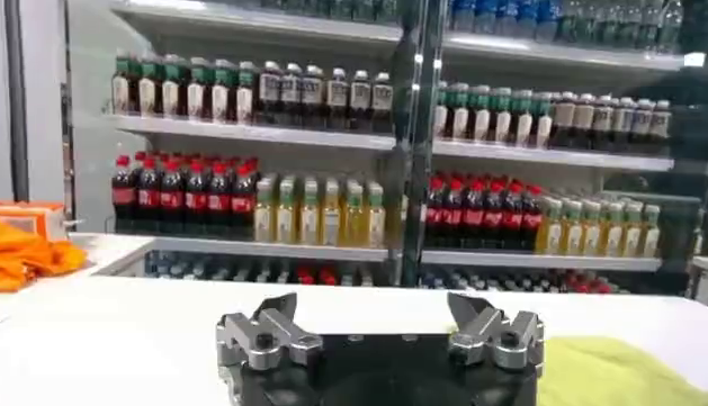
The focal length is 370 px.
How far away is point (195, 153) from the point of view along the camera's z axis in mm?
1420

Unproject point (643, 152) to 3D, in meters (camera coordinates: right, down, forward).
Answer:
(1.029, -0.180, 1.315)

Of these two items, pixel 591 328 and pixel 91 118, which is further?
pixel 91 118

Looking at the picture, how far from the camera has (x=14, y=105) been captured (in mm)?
1616

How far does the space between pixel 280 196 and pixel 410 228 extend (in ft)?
1.36

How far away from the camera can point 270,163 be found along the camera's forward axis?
1440 millimetres

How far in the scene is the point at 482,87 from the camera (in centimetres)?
123.8

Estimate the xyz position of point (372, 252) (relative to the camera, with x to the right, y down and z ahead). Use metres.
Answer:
(0.057, 0.157, 1.176)

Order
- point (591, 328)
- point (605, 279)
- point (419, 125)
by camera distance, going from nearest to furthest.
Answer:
1. point (591, 328)
2. point (419, 125)
3. point (605, 279)

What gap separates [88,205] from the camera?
1.20 metres

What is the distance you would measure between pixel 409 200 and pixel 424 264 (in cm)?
43.0

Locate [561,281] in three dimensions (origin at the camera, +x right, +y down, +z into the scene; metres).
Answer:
(0.785, 0.299, 1.397)

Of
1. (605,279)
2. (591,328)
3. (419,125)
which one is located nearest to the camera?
(591,328)

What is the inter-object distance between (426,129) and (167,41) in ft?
3.37

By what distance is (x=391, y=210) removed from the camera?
118.0 centimetres

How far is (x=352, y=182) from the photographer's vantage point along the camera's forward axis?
4.167ft

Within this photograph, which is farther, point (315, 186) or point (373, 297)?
point (315, 186)

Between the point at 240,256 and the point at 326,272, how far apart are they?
0.35m

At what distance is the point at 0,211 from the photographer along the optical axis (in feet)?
2.33

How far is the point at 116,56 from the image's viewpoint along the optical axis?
1170 millimetres

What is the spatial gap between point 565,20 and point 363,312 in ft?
4.09

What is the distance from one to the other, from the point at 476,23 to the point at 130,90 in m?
1.12

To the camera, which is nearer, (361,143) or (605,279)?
(361,143)
